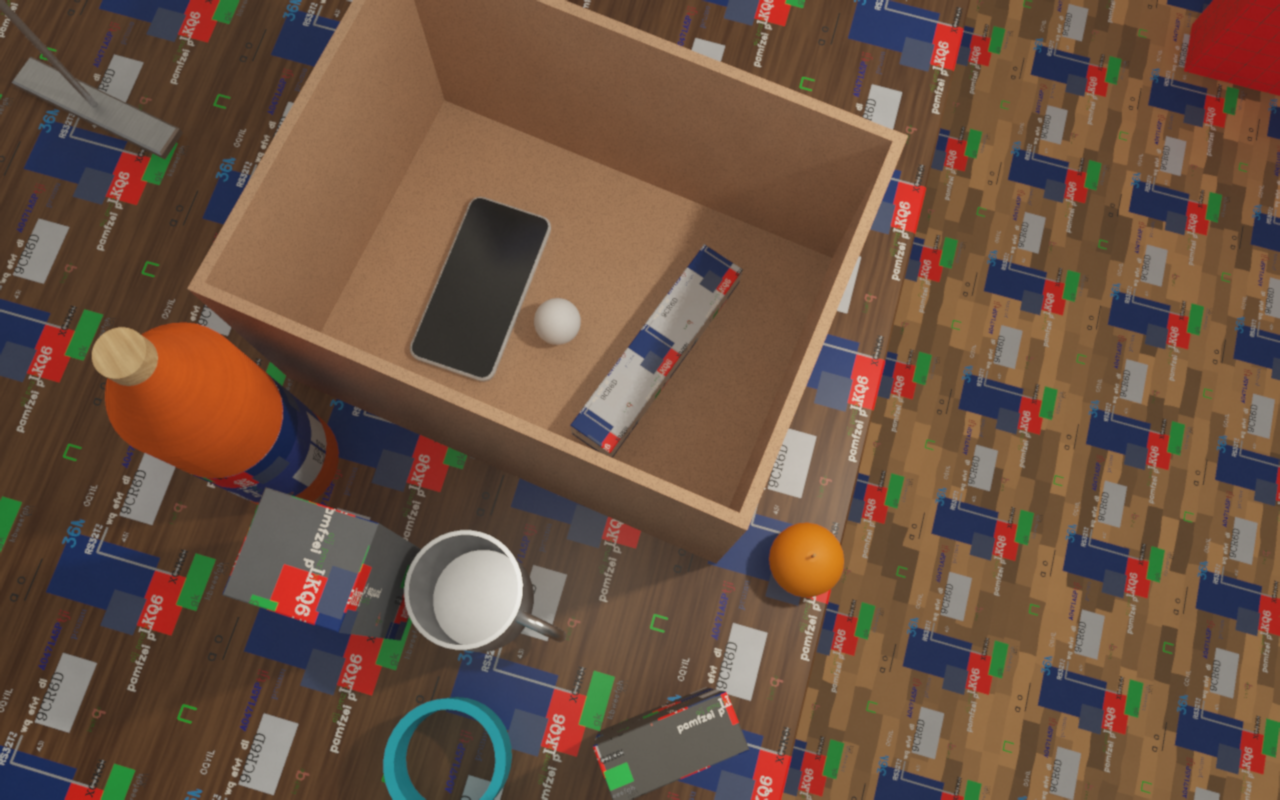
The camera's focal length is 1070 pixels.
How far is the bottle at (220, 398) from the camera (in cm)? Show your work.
Real span ≈ 8.6 cm
Edge pixels: (184, 470), (243, 353)
Apparent span = √((243 - 184)² + (470 - 353)²) = 131 px
Distance from the camera = focal length × real span / apparent span = 1070 × 8.6 / 131 = 70.2 cm
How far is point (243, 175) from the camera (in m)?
0.96
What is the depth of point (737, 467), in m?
0.90
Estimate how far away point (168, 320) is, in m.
0.93
